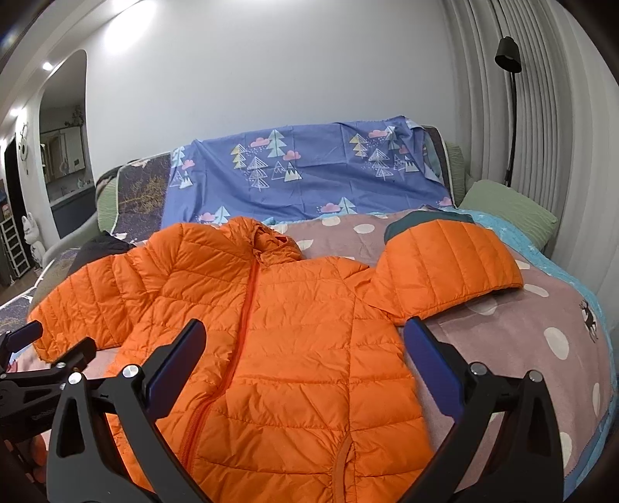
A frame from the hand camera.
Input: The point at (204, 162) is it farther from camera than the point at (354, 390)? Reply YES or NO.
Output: YES
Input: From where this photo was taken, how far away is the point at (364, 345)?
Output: 25.2 centimeters
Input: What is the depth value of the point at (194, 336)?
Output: 9.4 centimeters
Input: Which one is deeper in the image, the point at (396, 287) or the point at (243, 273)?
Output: The point at (243, 273)
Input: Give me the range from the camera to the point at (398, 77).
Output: 103.0 centimeters
